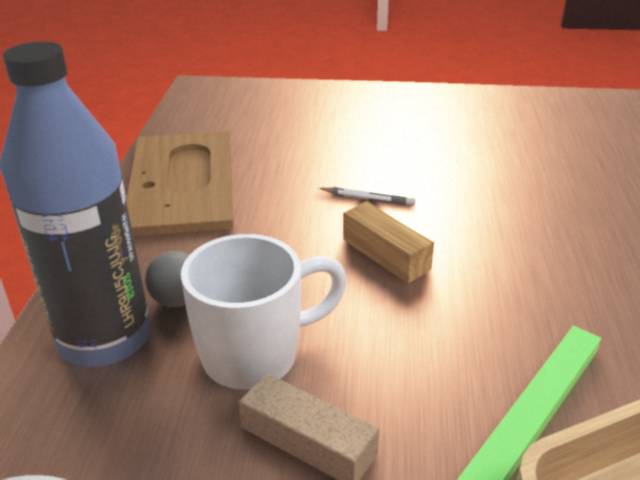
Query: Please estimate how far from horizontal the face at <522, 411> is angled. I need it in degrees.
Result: 0
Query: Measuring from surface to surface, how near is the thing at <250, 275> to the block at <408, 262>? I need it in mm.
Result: 67
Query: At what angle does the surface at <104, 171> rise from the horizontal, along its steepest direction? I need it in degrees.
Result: 90
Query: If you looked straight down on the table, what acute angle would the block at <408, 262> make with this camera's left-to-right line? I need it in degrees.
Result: 50
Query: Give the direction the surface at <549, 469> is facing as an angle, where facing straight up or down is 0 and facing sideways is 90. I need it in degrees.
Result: 90
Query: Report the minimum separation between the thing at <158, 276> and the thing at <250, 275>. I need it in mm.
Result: 25
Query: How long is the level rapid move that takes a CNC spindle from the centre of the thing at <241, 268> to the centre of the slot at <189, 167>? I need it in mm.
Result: 246
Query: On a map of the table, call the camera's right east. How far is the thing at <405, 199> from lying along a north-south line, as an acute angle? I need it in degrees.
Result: 74
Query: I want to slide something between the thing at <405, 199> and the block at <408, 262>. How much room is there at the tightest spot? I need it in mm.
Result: 41
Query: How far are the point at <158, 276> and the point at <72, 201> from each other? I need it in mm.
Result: 108
